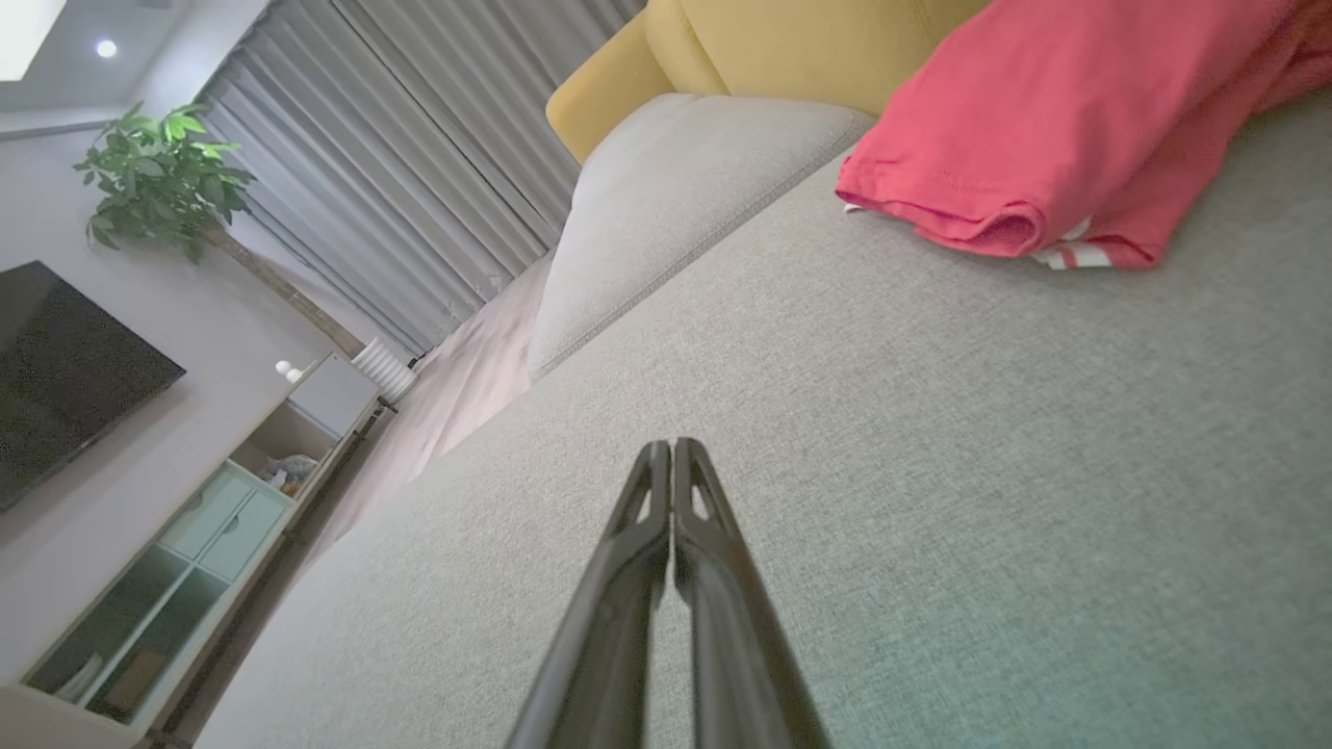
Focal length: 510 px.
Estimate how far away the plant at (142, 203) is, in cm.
257.1
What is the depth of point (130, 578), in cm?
173.5
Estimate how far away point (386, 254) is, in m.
3.578
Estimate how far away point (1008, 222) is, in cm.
18.2
